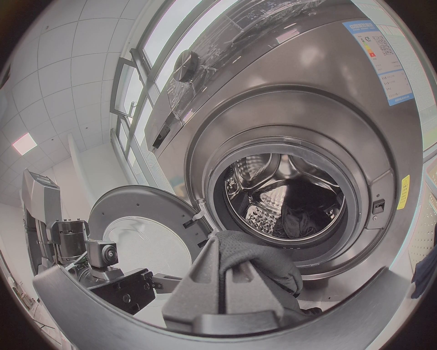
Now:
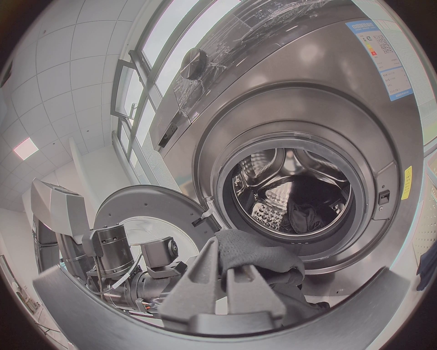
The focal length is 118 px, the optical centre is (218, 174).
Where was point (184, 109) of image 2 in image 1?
[176, 111]
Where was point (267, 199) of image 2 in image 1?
[261, 202]
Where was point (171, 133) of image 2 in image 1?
[165, 134]
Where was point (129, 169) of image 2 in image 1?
[127, 168]
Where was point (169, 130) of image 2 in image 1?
[163, 131]
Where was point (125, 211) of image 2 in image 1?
[118, 211]
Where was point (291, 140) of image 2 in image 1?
[280, 145]
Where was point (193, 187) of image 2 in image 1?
[186, 189]
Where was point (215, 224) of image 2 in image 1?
[206, 226]
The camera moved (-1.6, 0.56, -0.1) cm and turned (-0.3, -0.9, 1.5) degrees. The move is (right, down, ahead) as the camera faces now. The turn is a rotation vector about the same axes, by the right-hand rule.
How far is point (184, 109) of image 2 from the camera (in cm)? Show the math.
Same point in image 1: (176, 111)
Lens distortion: too large to triangulate
Depth ≈ 21.7 cm
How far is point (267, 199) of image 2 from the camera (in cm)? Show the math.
Same point in image 1: (261, 202)
Lens distortion: small
Without the rotation = (261, 202) rotated by (0.3, 0.9, -1.5) degrees = (264, 200)
Disparity in x = 264 − 267 = -3 px, too small to triangulate
Depth ≈ 56.5 cm
